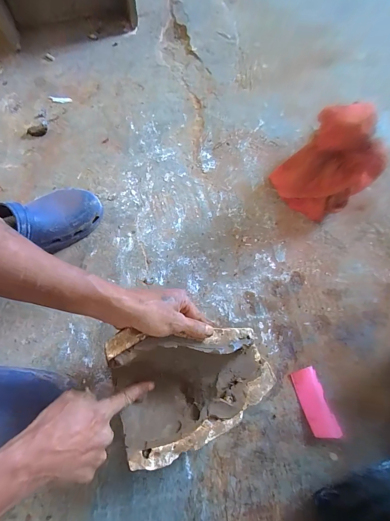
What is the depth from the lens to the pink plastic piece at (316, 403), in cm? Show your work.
Opposite edges: (299, 369), (330, 439)
Real size across the view: about 12.7 cm
Size in pixels = sqrt((330 - 299)^2 + (439 - 369)^2) = 77 px
Focal length: about 270 px
Distance = focal length * real size / size in pixels = 270 * 12.7 / 77 = 44.5 cm
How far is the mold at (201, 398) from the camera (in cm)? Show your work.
Opposite edges: (110, 377), (276, 378)
Real size across the view: about 23.4 cm
Size in pixels = sqrt((276 - 110)^2 + (378 - 377)^2) = 166 px
Distance = focal length * real size / size in pixels = 270 * 23.4 / 166 = 38.1 cm
